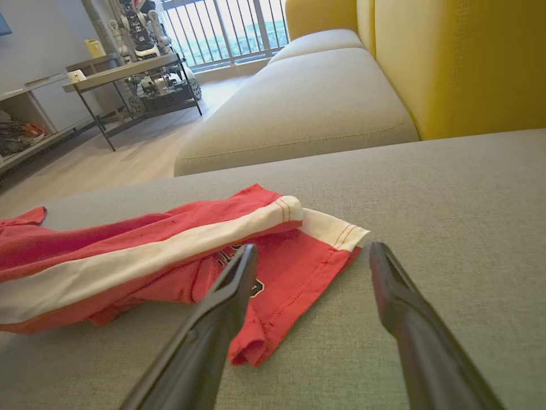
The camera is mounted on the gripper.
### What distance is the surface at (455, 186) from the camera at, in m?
Approx. 0.26 metres.

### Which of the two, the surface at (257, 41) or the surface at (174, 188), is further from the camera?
The surface at (257, 41).

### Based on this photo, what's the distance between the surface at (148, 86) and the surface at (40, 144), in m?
Approx. 1.12 metres.

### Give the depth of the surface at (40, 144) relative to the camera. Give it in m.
Approx. 2.22 metres.

